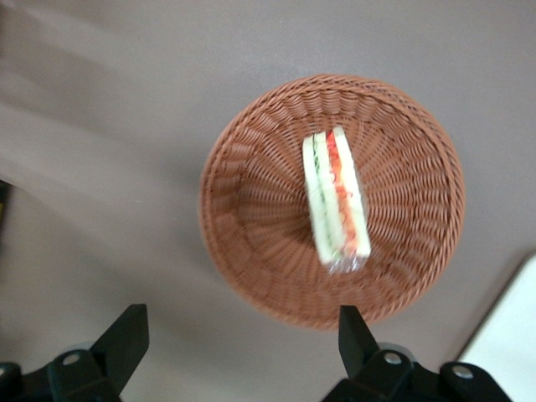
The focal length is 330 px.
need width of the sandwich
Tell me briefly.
51 mm
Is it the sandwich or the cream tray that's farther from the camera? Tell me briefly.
The more distant is the cream tray.
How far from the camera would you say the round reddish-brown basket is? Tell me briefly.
It's about 416 mm away.
